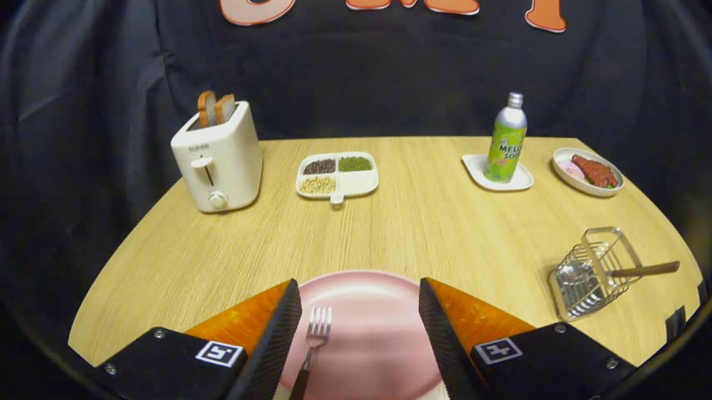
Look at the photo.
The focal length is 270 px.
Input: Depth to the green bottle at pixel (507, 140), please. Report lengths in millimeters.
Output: 436 millimeters
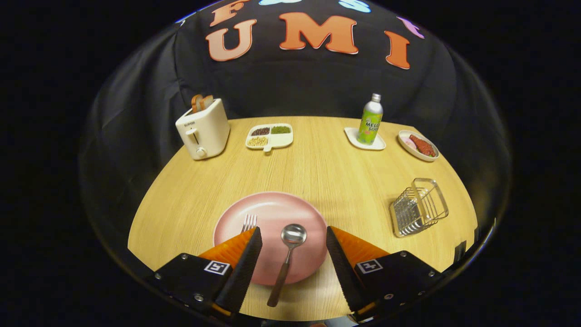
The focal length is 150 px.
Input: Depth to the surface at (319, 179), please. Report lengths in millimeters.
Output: 365 millimeters
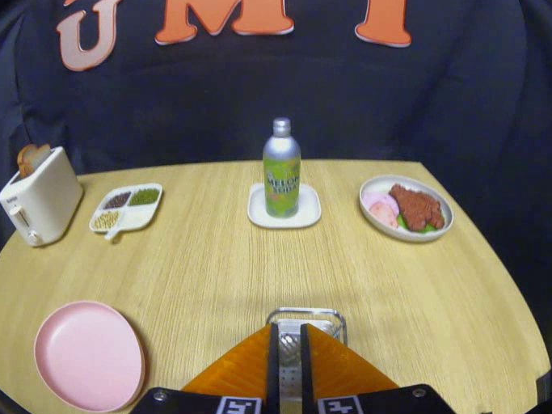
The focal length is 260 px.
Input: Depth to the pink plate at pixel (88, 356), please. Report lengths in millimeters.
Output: 239 millimeters
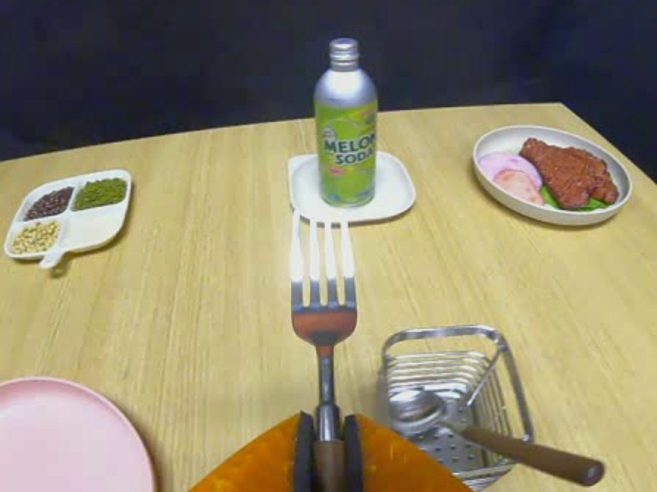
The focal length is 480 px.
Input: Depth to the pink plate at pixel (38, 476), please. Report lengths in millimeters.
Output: 276 millimeters
